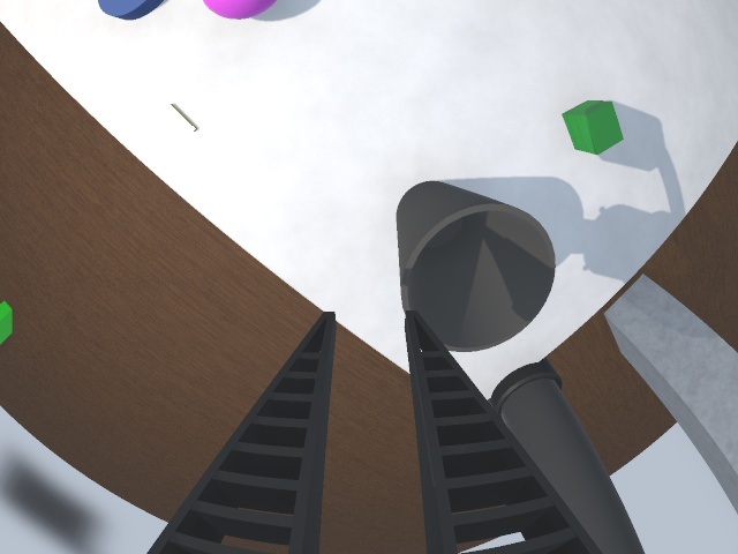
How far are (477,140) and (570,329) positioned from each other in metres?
0.231

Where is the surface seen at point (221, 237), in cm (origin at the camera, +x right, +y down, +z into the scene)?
(-55.4, -15.0, 114.0)

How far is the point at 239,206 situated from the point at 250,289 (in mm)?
1082

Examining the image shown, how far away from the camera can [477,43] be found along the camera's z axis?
186mm

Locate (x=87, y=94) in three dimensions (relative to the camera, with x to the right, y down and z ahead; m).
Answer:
(-0.243, -0.158, 0.175)

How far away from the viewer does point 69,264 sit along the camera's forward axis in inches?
44.74

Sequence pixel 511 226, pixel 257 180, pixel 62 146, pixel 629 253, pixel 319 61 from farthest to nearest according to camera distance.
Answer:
pixel 62 146 > pixel 629 253 > pixel 257 180 > pixel 319 61 > pixel 511 226

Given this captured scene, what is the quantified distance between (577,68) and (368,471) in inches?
89.22

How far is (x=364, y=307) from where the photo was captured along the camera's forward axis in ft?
0.927

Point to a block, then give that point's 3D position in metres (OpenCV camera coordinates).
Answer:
(593,126), at (0.166, -0.111, 0.184)

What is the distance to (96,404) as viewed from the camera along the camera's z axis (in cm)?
160.4

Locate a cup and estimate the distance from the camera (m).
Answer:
(471,264), 0.218 m

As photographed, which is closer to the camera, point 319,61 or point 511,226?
point 511,226

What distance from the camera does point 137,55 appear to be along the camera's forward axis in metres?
0.170

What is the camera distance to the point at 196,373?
1451 mm

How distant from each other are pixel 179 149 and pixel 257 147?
0.066 meters

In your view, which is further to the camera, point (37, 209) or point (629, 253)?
point (37, 209)

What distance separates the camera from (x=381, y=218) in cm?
24.7

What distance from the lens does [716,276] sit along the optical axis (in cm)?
137.9
